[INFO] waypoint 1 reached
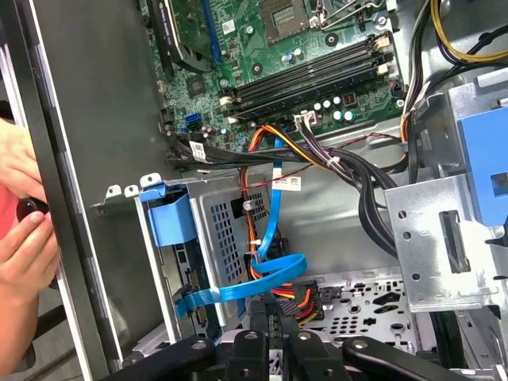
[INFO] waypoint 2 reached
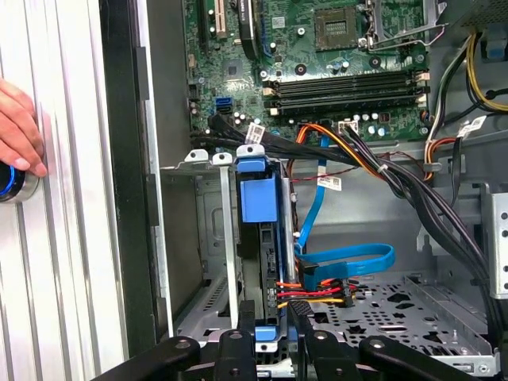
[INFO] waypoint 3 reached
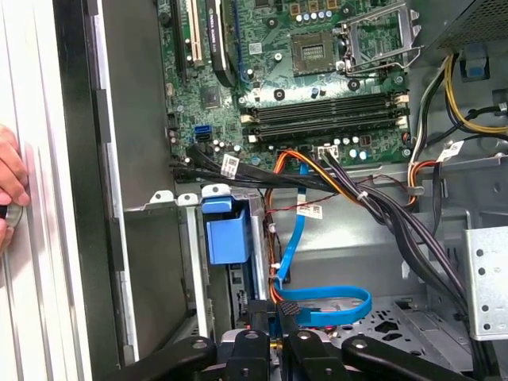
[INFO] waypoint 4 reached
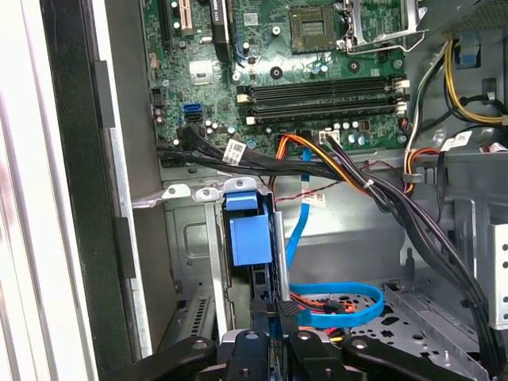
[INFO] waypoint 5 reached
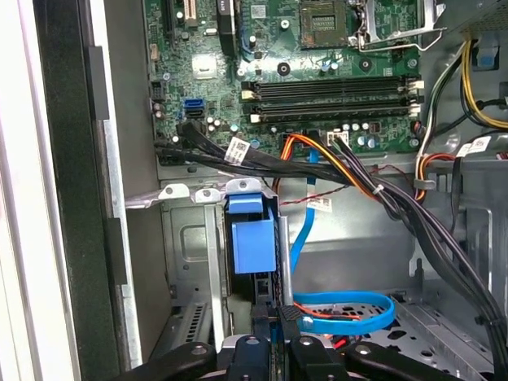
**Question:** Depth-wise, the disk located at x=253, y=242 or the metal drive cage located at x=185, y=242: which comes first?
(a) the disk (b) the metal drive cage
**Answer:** (a)

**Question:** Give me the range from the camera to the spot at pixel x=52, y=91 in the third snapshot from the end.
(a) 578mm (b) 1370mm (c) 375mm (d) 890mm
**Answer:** (c)

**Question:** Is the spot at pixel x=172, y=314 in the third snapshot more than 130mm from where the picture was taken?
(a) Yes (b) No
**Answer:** (a)

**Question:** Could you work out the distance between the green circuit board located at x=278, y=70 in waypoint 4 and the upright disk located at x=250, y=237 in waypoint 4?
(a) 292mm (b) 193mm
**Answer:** (b)

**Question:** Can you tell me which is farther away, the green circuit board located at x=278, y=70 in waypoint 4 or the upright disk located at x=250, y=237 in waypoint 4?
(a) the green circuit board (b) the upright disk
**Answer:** (a)

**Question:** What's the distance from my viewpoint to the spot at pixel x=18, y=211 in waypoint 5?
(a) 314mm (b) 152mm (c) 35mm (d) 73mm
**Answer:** (a)

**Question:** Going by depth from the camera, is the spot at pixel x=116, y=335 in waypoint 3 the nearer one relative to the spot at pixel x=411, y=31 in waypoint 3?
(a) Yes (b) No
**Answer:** (a)

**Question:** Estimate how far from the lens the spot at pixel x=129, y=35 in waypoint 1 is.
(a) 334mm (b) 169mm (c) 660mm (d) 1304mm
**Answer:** (a)

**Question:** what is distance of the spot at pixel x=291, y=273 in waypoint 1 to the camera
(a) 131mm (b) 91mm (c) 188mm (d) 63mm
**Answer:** (c)

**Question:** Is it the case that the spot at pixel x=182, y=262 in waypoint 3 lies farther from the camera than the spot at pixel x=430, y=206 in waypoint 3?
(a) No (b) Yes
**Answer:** (b)

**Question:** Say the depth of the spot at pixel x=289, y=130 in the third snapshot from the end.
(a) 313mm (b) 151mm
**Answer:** (a)

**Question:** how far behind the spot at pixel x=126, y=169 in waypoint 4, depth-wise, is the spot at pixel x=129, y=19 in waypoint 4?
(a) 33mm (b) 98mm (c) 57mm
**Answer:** (b)

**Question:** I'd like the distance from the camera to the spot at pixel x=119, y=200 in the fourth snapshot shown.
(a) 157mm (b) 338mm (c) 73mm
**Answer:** (a)

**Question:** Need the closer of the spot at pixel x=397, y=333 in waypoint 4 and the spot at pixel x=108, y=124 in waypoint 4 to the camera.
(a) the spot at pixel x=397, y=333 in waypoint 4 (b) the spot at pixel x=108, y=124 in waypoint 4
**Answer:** (b)

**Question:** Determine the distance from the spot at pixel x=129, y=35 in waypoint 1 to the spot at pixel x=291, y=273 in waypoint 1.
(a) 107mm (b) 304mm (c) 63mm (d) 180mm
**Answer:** (b)

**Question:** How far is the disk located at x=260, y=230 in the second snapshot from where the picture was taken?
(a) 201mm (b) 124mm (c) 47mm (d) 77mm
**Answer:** (a)

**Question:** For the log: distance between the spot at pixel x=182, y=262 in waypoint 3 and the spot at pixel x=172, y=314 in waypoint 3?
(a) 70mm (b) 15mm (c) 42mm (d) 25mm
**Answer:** (a)

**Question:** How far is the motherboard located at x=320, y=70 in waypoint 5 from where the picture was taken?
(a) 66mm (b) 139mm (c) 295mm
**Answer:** (c)

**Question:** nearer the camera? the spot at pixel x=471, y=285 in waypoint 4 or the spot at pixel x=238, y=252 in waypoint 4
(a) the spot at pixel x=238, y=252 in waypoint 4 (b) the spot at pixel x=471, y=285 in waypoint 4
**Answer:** (a)

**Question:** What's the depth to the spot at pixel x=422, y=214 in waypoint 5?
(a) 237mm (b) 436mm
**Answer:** (a)

